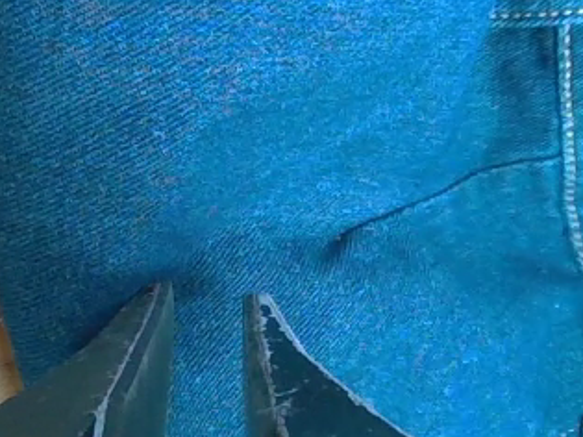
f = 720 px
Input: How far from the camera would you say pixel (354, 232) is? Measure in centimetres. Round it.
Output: It's about 20 centimetres away.
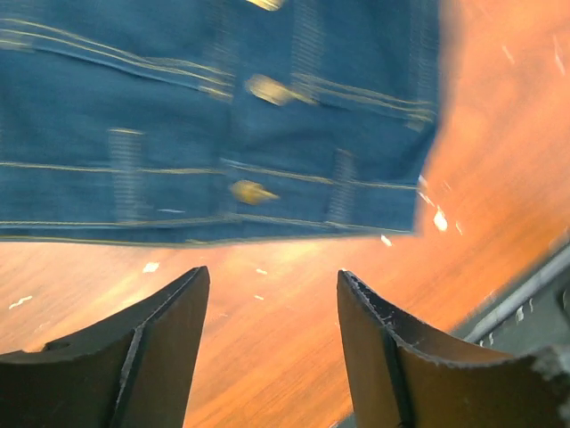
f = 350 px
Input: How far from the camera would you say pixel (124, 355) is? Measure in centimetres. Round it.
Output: It's about 7 centimetres away.
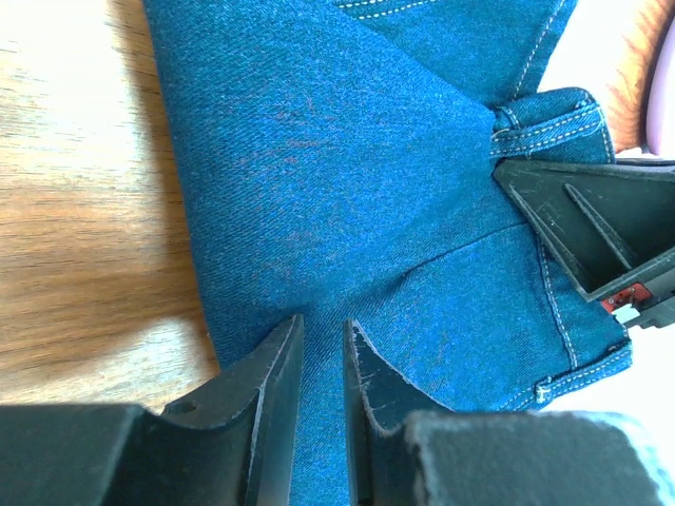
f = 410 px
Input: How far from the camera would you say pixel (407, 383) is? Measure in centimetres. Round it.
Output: It's about 9 centimetres away.
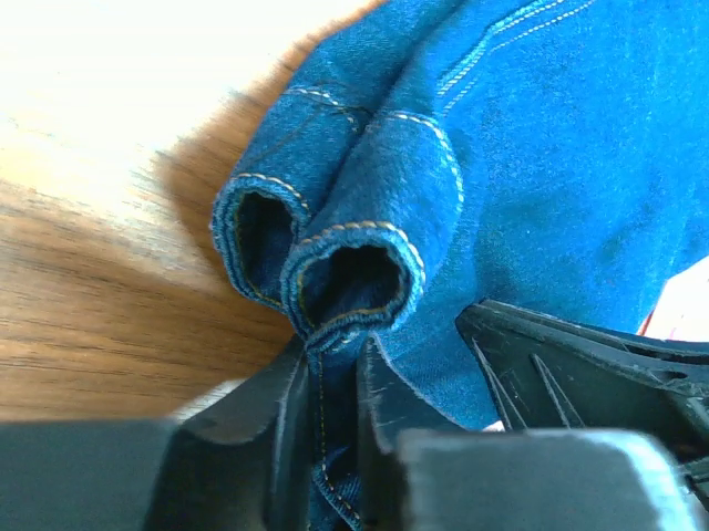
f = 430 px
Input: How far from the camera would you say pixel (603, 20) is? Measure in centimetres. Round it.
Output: It's about 18 centimetres away.
